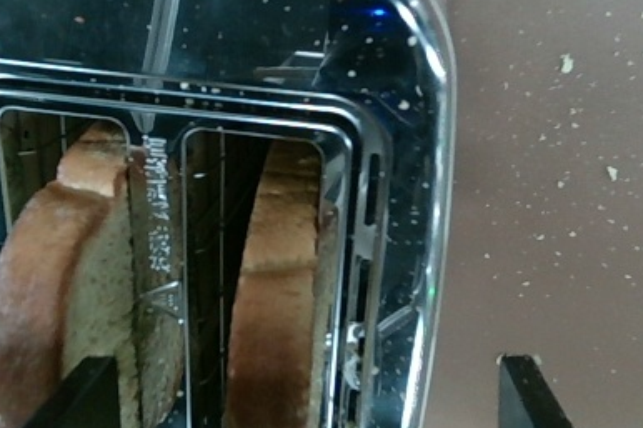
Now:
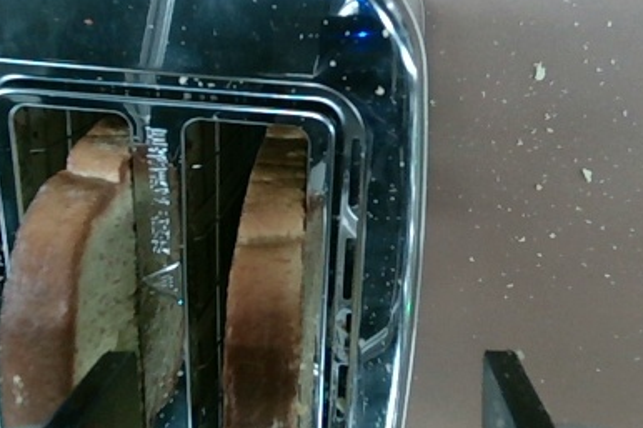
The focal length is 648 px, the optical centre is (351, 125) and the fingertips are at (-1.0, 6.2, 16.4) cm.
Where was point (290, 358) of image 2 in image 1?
[298, 404]
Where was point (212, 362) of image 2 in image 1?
[214, 375]
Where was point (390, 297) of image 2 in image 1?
[408, 324]
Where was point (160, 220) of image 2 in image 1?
[159, 236]
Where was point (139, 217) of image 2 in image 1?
[136, 230]
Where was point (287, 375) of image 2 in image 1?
[294, 422]
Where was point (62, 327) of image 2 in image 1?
[48, 362]
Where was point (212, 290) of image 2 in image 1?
[215, 301]
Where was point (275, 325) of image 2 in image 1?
[282, 368]
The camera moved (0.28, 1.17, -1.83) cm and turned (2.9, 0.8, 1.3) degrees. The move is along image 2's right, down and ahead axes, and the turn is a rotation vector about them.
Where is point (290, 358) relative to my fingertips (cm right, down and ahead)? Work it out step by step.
Same point in image 1: (298, 404)
Lens distortion: small
Corrected for the turn = (298, 404) rotated by (-2.9, -0.8, -1.3) degrees = (294, 445)
Parallax in y = 445 - 358 = 87 px
Pixels from centre = 445 - 125 = 320 px
Depth = (focal length * move down - pixels from centre * move ahead) / parallax = (648 * 1.17 - 320 * (-1.83)) / 87 = (758.16 - (-585.6)) / 87 = 1343.76 / 87 = 15.4 cm
Right of the camera = (x - centre x) * depth / focal length = (290 - 351) * 15.4 / 648 = -1.4 cm
Down from the camera = (y - centre y) * depth / focal length = (358 - 125) * 15.4 / 648 = 5.5 cm
From the fingertips = (right, down, depth) - fingertips = (-1.4, 5.5, 15.4) - (-1.0, 6.2, 16.4) = (-0.4, -0.7, -1.0) cm
If I closed now, would that point be between the fingertips? yes
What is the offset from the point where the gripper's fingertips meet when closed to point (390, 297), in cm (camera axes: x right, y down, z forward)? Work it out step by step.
Same point in image 1: (408, 324)
Lens distortion: small
Corrected for the turn = (408, 324) rotated by (-2.9, -0.8, -1.3) degrees = (405, 359)
Parallax in y = 359 - 297 = 62 px
Pixels from centre = 359 - 125 = 234 px
Depth = (focal length * move down - pixels from centre * move ahead) / parallax = (648 * 1.17 - 234 * (-1.83)) / 62 = (758.16 - (-428.22)) / 62 = 1186.38 / 62 = 19.1 cm
Right of the camera = (x - centre x) * depth / focal length = (390 - 351) * 19.1 / 648 = 1.1 cm
Down from the camera = (y - centre y) * depth / focal length = (297 - 125) * 19.1 / 648 = 5.1 cm
From the fingertips = (right, down, depth) - fingertips = (1.1, 5.1, 19.1) - (-1.0, 6.2, 16.4) = (2.1, -1.1, 2.7) cm
If I closed now, would that point be between the fingertips? no
